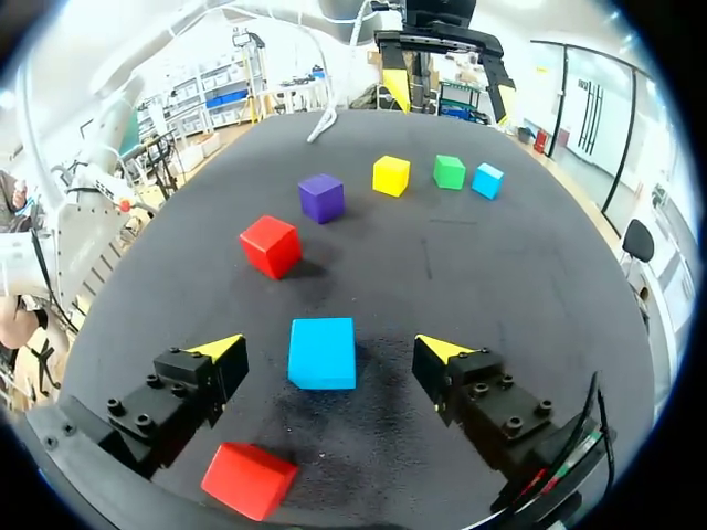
For this image, determine the depth of pixel (446, 73).

276.3 centimeters

Of pixel (331, 331) and pixel (222, 396), which sits deeper in the scene?

pixel (331, 331)

Give the depth of pixel (339, 441) relative to the camera.

9.0 centimeters

distance camera pixel (462, 332)

12.7 centimeters

